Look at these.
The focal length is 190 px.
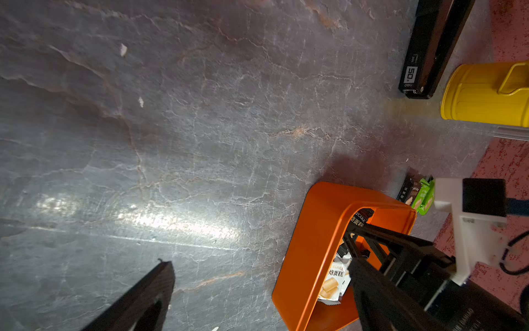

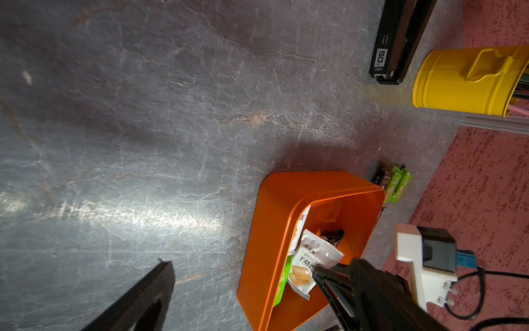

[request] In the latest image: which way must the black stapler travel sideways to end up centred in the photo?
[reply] left
